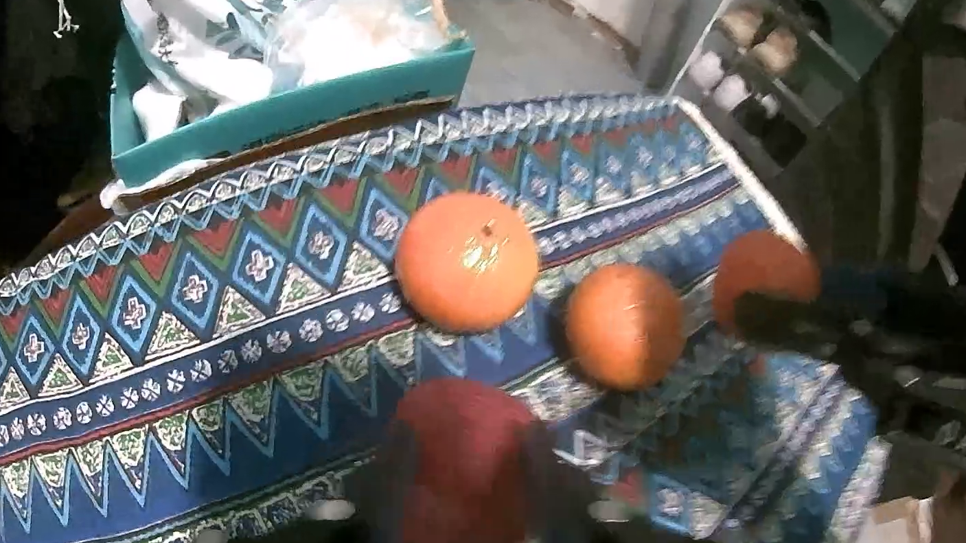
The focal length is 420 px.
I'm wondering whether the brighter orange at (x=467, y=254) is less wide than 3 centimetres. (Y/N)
N
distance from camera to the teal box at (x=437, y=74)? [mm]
352 millimetres.
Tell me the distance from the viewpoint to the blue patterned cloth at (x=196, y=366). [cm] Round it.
The camera is 17 centimetres from the blue patterned cloth at (x=196, y=366).
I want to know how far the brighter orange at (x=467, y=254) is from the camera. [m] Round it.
Around 0.17 metres.
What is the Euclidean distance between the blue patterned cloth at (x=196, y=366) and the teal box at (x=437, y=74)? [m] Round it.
Roughly 0.33 metres in a straight line.
